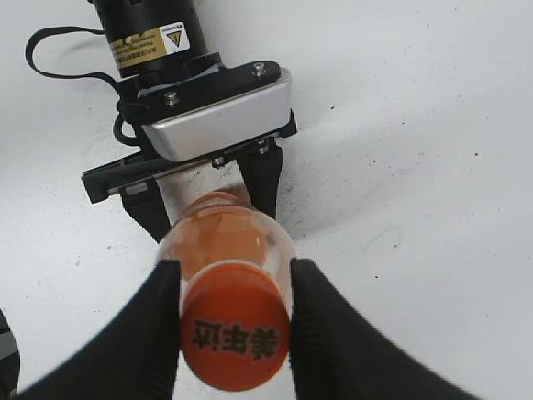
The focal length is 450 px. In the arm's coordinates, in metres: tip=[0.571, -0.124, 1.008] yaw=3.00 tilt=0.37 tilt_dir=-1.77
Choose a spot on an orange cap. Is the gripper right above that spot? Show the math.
Orange cap: pixel (235, 336)
Where the gripper would land: (237, 298)
Error right in the image ≈ -0.001 m
Error up in the image ≈ -0.004 m
Image right, in the arm's axes = (cos(yaw), sin(yaw)) = (cos(3.00), sin(3.00)) = (-0.990, 0.141)
Image up, in the arm's axes = (-sin(yaw), cos(yaw)) = (-0.141, -0.990)
Move = error right × image right + error up × image up = -0.001 × (-0.990, 0.141) + (-0.004) × (-0.141, -0.990) = (0.002, 0.004) m
Target = tip + move = (0.571, -0.124) + (0.002, 0.004) = (0.573, -0.120) m
Distance to move = √(0.002² + 0.004²) = 0.004 m
Lined up (within 0.02 m)? 0.004 < 0.02, so yes
